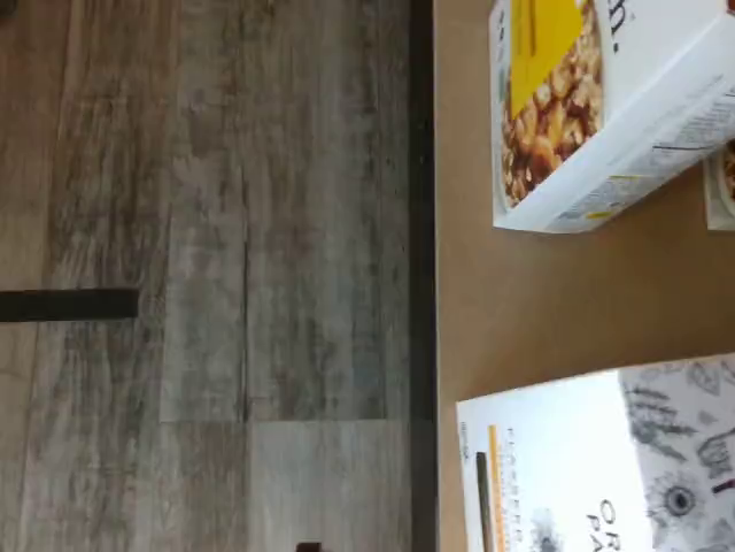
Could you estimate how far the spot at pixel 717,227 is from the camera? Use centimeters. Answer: 39.9 centimeters
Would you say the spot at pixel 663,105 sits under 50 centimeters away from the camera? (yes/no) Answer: yes
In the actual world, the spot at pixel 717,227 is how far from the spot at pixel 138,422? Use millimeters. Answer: 353 millimeters
